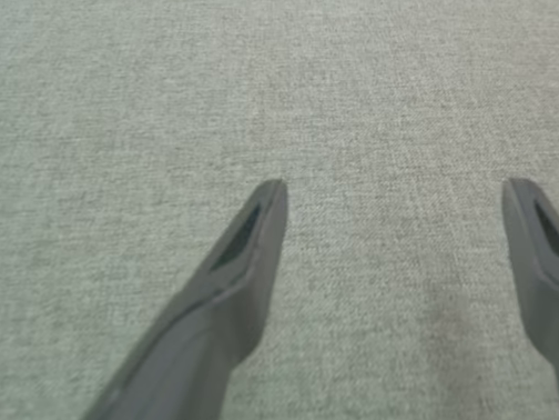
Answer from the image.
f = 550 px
the spot at 20,45 vs the spot at 237,143 closest	The spot at 237,143
the spot at 314,218 distance from lens	5.8 inches
farthest of the spot at 233,202 and the spot at 393,373	The spot at 233,202
the spot at 131,267 depth (from camera)	5.6 inches
